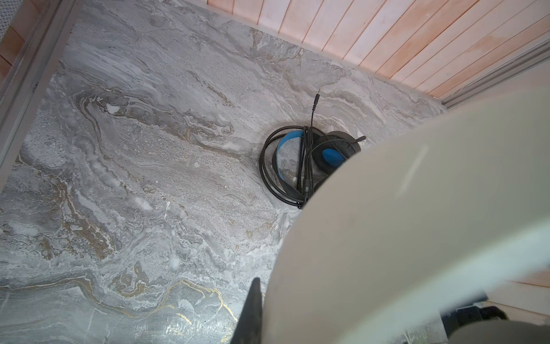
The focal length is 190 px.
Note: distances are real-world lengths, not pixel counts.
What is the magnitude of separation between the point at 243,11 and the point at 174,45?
219 mm

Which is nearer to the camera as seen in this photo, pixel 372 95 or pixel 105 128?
pixel 105 128

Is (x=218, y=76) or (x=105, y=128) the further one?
(x=218, y=76)

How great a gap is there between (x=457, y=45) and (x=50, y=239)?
103.4 centimetres

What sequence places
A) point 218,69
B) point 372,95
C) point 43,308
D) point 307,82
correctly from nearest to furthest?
point 43,308 → point 218,69 → point 307,82 → point 372,95

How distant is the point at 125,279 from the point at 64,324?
0.285ft

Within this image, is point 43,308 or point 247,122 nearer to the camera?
point 43,308

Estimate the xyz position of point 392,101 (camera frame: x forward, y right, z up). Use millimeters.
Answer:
(631, 402, 231)

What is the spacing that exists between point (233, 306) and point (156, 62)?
1.591ft

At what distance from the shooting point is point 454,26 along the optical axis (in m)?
0.52

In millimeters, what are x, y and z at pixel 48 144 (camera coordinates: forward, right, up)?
(321, -368, 51)

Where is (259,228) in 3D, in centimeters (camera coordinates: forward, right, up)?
(40.0, -2.1, -10.0)

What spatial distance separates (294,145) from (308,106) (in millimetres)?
122

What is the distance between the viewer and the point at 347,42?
22.83 inches

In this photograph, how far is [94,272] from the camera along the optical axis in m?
0.30

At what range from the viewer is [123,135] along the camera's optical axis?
0.36 m

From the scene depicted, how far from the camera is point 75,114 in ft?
1.12

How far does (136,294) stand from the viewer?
0.31 m

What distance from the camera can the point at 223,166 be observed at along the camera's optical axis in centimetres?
40.5

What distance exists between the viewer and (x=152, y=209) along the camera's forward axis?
1.139 feet

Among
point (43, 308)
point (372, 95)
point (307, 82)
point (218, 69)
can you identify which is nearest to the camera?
point (43, 308)

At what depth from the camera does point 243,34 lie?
499 millimetres

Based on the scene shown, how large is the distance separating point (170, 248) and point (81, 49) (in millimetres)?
396
